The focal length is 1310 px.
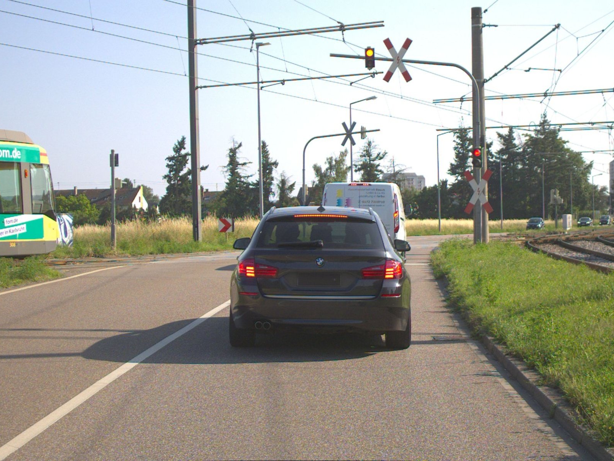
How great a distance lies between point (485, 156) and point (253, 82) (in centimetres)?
1191

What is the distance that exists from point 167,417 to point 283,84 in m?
37.0

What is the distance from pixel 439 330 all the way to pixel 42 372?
5.64 meters

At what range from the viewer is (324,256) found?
494 inches

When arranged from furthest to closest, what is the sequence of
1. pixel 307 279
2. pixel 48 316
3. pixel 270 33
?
1. pixel 270 33
2. pixel 48 316
3. pixel 307 279

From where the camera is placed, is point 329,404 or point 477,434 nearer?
point 477,434

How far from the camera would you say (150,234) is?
45.2m

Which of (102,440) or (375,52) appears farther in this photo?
(375,52)

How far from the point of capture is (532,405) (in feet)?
32.8

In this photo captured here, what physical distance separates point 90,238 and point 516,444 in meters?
33.3

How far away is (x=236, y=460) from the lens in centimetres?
777

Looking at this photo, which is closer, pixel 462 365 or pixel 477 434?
pixel 477 434

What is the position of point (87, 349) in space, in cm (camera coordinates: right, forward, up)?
(-225, 1349, -122)

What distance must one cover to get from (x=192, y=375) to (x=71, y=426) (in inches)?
107

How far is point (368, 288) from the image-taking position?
1257cm

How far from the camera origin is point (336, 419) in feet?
30.4

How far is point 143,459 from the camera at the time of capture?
7876mm

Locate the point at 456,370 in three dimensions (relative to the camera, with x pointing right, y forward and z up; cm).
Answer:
(136, 1193, -126)

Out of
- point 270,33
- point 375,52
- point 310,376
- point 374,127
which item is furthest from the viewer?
point 374,127

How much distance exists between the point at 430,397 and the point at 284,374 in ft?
5.86

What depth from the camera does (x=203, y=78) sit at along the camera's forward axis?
155ft

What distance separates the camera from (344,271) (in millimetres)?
12577

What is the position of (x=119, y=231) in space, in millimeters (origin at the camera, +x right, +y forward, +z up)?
(-6489, 45357, -20)
